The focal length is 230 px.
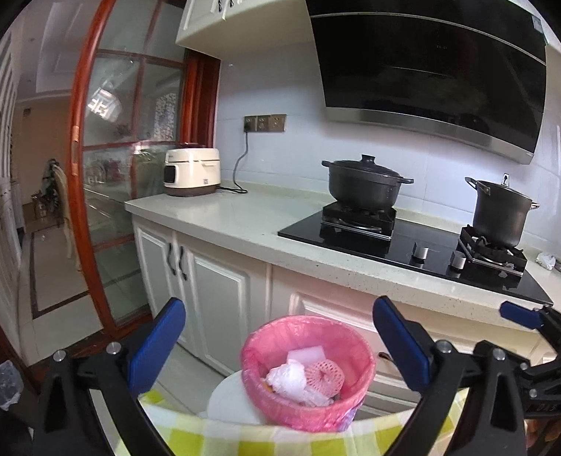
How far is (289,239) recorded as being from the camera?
543mm

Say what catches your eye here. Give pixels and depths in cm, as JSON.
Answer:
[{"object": "pink-lined bin", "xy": [308, 373], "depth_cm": 38.7}]

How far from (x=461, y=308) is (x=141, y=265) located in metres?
1.202

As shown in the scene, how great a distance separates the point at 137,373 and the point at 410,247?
1.956ft

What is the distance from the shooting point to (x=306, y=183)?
1055 mm

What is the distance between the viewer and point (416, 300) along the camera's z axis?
1.147ft

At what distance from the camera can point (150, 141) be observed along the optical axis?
1048 millimetres

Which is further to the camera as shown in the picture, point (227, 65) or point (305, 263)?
point (227, 65)

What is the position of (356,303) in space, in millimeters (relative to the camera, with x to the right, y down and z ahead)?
(161, 159, 444)

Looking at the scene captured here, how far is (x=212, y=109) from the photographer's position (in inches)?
47.43

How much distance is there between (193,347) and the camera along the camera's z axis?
2.931ft

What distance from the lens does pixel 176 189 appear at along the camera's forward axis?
94.6 cm

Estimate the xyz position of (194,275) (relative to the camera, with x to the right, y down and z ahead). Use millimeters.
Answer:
(-289, 157, 716)

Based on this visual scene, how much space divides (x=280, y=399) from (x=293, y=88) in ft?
3.819

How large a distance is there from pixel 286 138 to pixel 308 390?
3.341 feet

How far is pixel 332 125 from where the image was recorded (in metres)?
0.927

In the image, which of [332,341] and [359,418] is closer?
[332,341]
